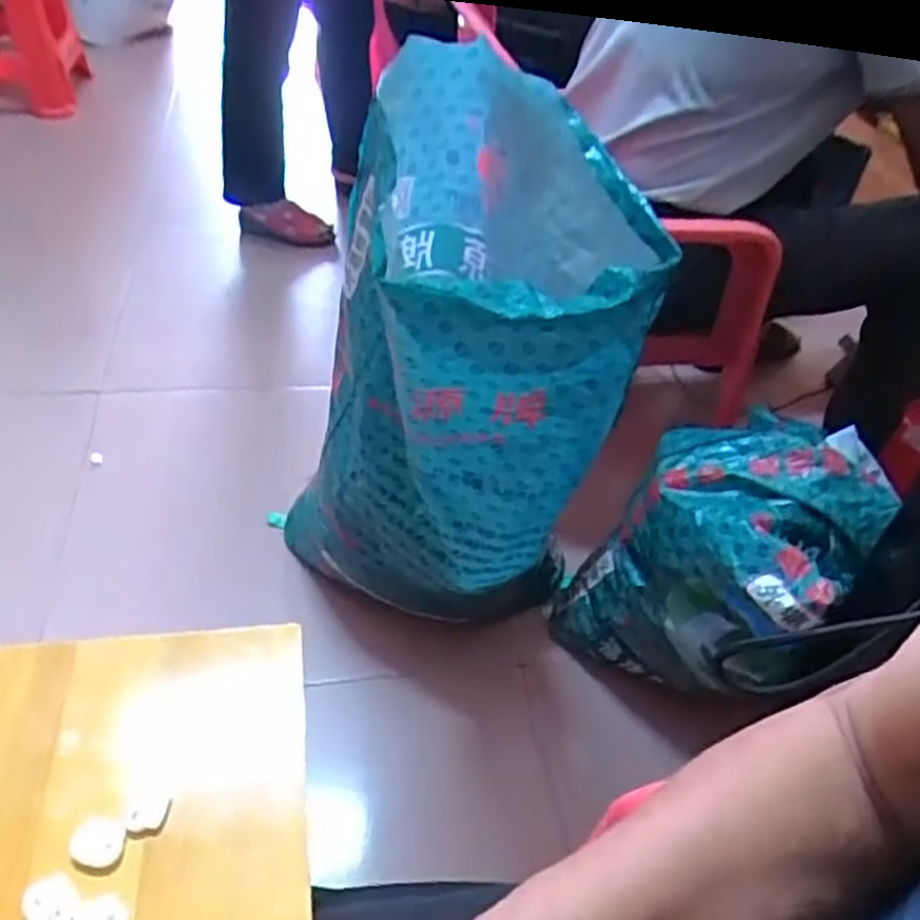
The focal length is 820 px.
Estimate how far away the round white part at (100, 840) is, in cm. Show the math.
Edges: (69, 843), (125, 843)
True size ≈ 2.6 cm
Apparent size = 125 - 69 = 56 px
Depth = focal length × true size / apparent size = 820 × 2.6 / 56 = 38.1 cm
